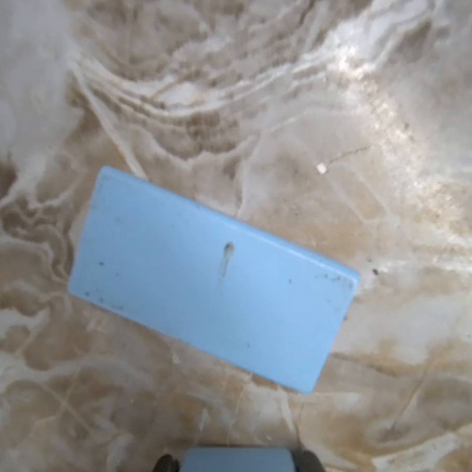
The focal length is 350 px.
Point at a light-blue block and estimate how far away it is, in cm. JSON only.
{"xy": [177, 266], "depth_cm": 7.6}
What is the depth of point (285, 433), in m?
0.096
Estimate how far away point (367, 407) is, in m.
0.093
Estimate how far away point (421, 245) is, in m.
0.086
